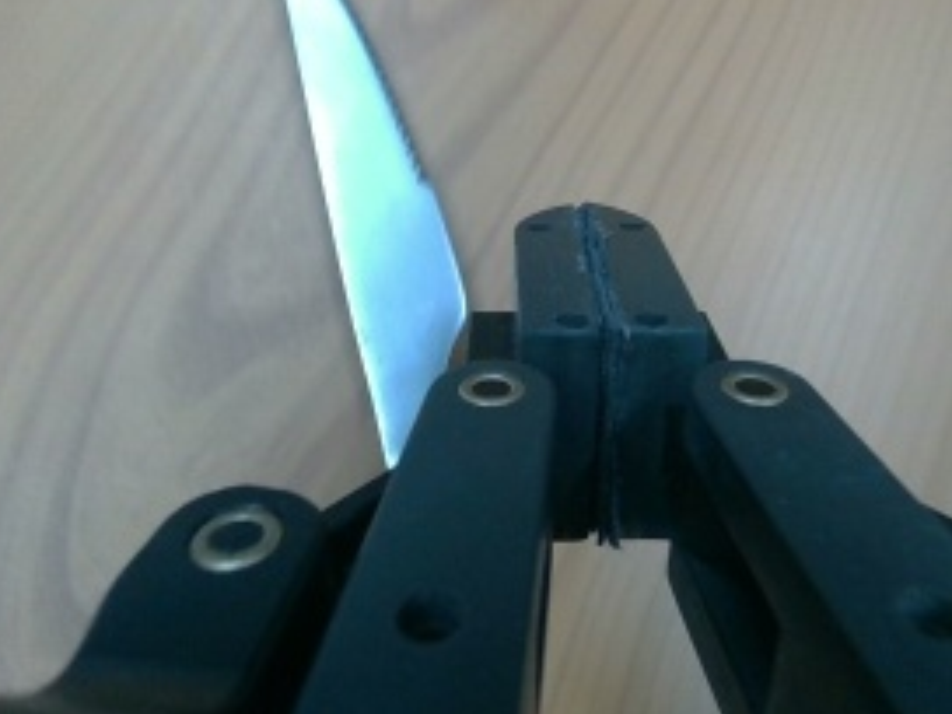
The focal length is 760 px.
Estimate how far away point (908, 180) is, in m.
0.156
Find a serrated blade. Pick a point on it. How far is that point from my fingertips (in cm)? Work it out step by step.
Where the fingertips would meet: at (593, 314), depth ≈ 11.2 cm
Serrated blade: at (393, 246), depth ≈ 14.8 cm
Forward = object depth − fingertip depth = 14.8 − 11.2 = 3.6 cm
Right of the fingertips ≈ -3.5 cm
Down from the fingertips ≈ -1.3 cm
Straight-line distance = √(forward² + right² + down²) = √(3.6² + (-3.5)² + (-1.3)²) = 5.2 cm
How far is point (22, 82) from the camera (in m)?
0.153
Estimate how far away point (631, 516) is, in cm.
8.5
